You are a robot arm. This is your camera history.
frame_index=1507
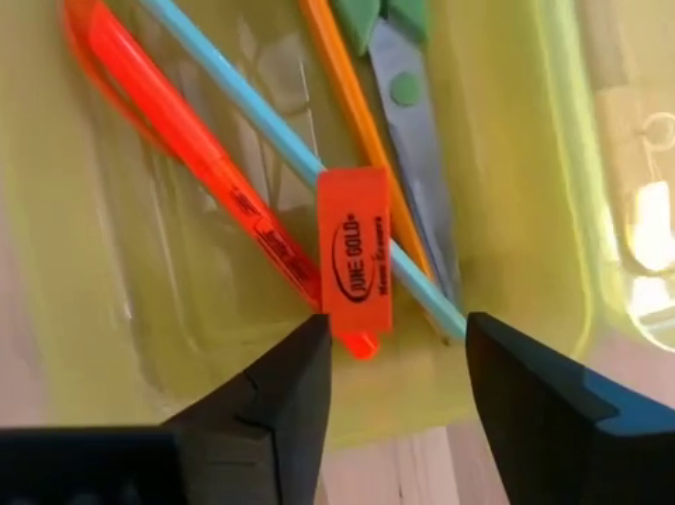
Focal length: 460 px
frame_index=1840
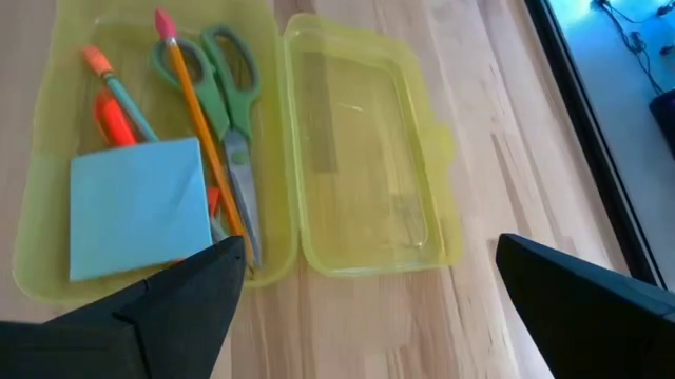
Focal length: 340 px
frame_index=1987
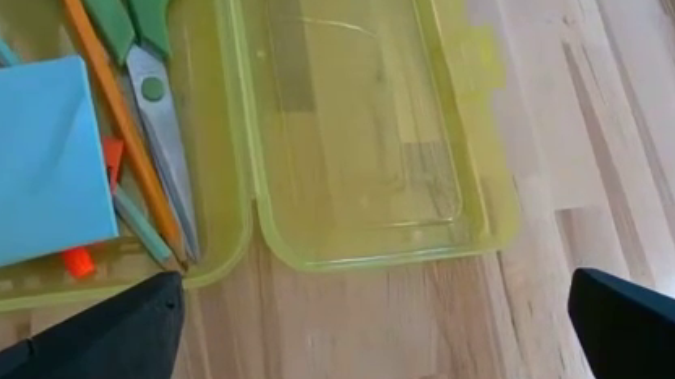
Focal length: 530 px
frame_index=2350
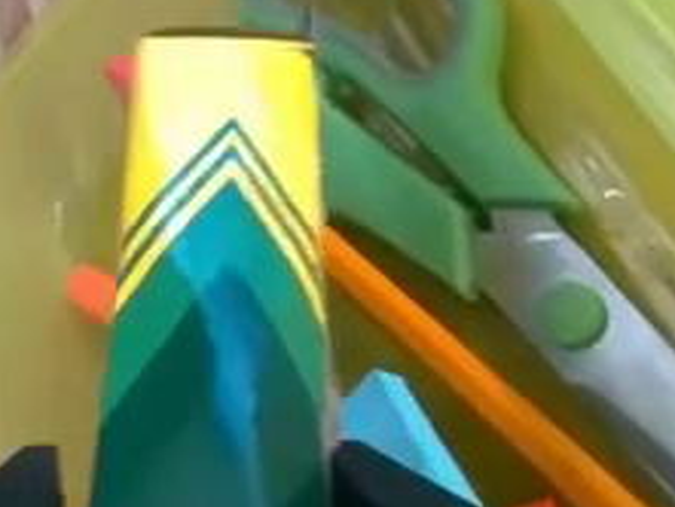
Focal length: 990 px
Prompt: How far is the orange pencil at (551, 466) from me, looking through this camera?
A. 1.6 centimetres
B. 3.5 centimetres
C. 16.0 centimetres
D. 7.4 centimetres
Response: C

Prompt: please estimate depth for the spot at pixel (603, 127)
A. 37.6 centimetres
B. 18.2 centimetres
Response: B

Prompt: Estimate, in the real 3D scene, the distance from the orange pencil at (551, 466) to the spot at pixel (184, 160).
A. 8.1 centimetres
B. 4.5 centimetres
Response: A

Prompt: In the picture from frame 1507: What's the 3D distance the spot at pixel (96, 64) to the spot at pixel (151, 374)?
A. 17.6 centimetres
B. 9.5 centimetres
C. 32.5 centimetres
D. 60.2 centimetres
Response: B

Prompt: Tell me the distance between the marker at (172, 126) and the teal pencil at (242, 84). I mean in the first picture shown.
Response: 2.4 centimetres

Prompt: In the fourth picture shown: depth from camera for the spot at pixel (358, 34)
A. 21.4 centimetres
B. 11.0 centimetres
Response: A

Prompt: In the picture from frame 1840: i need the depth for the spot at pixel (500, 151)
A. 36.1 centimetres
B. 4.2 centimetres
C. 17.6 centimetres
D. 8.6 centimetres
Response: A

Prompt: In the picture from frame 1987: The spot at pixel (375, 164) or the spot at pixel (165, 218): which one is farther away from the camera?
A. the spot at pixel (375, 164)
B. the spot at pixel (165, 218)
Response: A

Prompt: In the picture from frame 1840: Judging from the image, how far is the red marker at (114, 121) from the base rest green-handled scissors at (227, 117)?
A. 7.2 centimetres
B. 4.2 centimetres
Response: A

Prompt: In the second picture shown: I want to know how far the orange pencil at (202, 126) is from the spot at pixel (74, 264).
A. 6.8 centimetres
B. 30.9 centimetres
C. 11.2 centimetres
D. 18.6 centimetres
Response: C

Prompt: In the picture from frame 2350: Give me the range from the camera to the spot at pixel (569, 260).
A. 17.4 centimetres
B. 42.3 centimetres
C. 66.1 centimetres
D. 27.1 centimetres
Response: A

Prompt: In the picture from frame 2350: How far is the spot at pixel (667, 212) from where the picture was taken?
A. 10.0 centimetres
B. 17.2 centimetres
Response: B

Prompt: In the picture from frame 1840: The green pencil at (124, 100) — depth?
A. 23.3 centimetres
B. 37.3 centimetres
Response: A

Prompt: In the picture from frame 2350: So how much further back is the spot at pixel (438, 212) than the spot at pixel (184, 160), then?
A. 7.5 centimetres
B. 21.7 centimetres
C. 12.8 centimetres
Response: A

